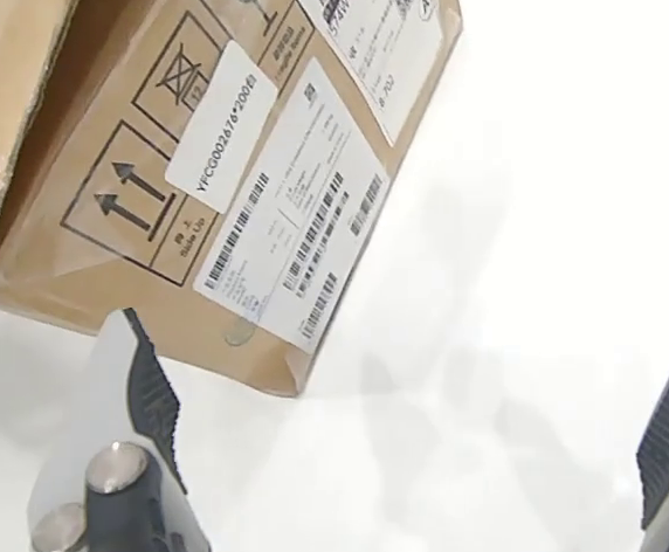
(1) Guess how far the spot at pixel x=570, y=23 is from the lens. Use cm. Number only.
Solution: 28.7
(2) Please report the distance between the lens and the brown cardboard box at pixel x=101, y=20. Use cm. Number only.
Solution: 17.2
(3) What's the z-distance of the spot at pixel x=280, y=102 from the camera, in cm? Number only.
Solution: 21.7
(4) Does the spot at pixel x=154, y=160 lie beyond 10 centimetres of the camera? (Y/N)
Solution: Y
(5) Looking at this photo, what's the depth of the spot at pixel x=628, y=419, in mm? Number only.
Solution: 218
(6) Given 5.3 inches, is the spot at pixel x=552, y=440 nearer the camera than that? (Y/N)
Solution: N
